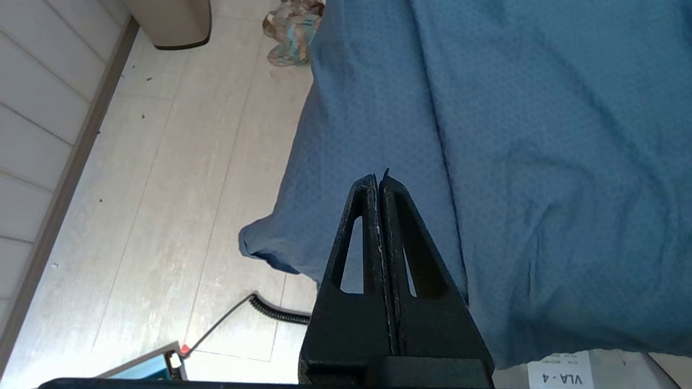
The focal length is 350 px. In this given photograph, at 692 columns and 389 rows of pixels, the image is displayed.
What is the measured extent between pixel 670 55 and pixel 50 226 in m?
1.260

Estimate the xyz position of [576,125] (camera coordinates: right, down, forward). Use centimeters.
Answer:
(18.3, -5.7, 27.8)

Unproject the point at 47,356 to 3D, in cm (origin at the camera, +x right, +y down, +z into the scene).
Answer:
(-73.6, 39.6, 87.9)

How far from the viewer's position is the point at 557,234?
28.9 centimetres

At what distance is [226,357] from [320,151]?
0.754 meters

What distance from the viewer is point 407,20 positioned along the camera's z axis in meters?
0.314

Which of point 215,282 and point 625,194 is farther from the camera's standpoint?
point 215,282

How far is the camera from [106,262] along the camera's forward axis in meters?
0.939

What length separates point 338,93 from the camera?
12.68 inches

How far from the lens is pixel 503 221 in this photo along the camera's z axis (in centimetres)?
28.3

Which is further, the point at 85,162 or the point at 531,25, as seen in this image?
the point at 85,162

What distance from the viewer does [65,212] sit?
38.86 inches

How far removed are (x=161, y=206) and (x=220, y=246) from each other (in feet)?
0.671

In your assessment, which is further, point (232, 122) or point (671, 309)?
point (232, 122)

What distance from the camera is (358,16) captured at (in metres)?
0.324

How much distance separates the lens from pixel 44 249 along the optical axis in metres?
0.944

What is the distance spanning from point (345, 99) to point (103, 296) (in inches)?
36.72

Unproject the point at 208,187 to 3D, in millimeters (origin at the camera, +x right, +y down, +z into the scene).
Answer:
(-380, -30, 994)

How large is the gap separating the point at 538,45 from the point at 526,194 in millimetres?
129

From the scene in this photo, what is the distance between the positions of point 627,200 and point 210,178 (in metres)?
0.944

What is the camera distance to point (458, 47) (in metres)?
0.303
